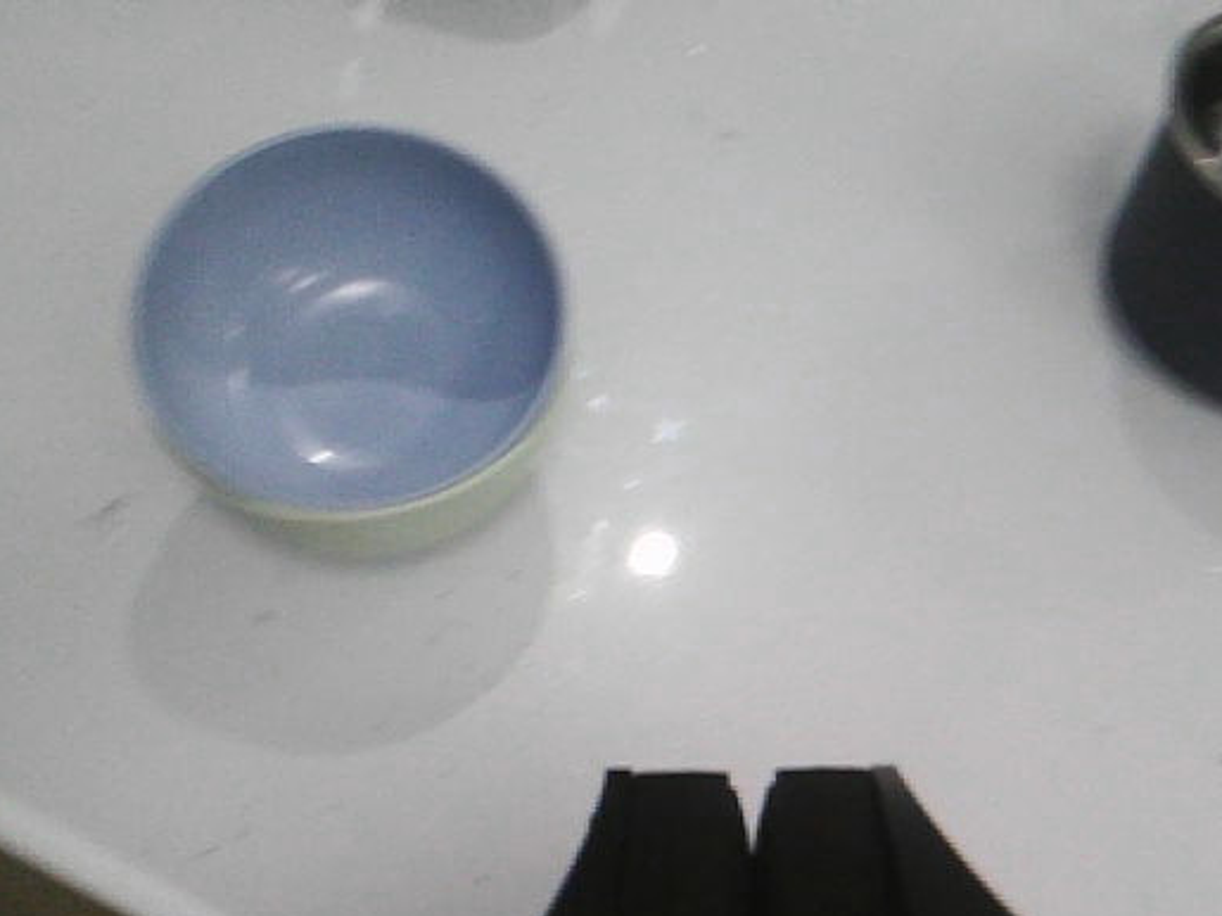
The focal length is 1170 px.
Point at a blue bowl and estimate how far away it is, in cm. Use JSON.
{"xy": [349, 309], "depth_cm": 42.9}
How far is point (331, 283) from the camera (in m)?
0.425
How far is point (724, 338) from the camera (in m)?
0.493
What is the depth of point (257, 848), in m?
0.358
